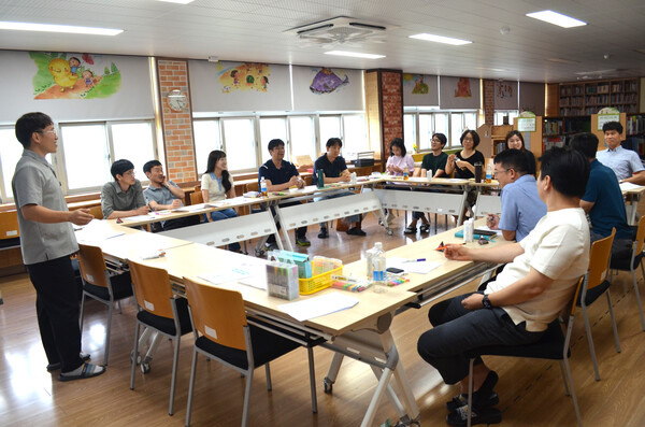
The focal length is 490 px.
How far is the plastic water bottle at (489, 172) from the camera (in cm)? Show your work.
Edge pixels: (490, 158), (489, 183)
Actual span ≈ 28.4 cm
Span in the image = √((490 − 489)² + (183 − 158)²) = 25 px
Distance from the camera = focal length × actual span ÷ span in the image = 490 × 28.4 ÷ 25 = 556.6 cm
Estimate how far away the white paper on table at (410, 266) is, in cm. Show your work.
Edge pixels: (386, 260), (441, 265)
Actual span ≈ 28.4 cm
Span in the image = √((441 − 386)² + (265 − 260)²) = 55 px
Distance from the camera = focal length × actual span ÷ span in the image = 490 × 28.4 ÷ 55 = 253.0 cm
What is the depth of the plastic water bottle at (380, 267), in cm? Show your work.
Edge pixels: (378, 242), (380, 292)
Actual span ≈ 23.2 cm
Span in the image = √((380 − 378)² + (292 − 242)²) = 50 px
Distance from the camera = focal length × actual span ÷ span in the image = 490 × 23.2 ÷ 50 = 227.4 cm
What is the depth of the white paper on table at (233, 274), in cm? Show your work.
Edge pixels: (200, 277), (266, 283)
Actual span ≈ 34.6 cm
Span in the image = √((266 − 200)² + (283 − 277)²) = 66 px
Distance from the camera = focal length × actual span ÷ span in the image = 490 × 34.6 ÷ 66 = 256.9 cm
